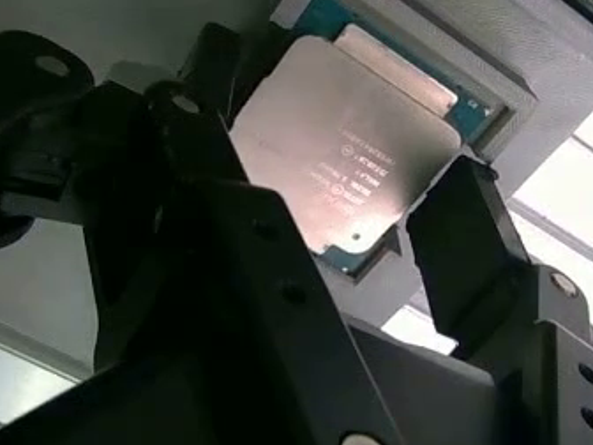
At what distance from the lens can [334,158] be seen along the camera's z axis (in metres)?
0.149

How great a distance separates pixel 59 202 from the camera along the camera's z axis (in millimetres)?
102

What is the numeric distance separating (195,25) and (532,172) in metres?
0.087

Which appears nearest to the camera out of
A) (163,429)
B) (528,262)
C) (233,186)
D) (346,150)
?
(163,429)

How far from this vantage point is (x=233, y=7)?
146 millimetres

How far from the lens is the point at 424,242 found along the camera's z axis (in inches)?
5.69

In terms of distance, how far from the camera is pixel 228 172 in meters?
0.099

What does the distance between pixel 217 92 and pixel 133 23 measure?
0.040 metres

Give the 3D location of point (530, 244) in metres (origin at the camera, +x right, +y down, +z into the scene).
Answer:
(0.062, 0.006, 0.188)

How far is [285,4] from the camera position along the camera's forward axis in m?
0.134

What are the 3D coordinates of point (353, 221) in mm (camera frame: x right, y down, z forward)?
(13, 0, 158)

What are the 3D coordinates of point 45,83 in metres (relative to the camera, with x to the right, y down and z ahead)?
(-0.036, -0.020, 0.098)

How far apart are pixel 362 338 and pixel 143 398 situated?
2.9 centimetres

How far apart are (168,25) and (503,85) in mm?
73

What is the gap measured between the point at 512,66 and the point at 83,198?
98mm

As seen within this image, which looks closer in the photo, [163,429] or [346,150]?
[163,429]

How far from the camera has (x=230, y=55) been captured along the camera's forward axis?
0.443ft

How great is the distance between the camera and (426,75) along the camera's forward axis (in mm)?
142

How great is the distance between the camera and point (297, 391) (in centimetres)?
6.6

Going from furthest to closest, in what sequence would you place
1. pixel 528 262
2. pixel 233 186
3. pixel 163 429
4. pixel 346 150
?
pixel 346 150 → pixel 528 262 → pixel 233 186 → pixel 163 429

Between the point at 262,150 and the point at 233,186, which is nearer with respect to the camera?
the point at 233,186

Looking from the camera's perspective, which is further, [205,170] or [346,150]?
[346,150]
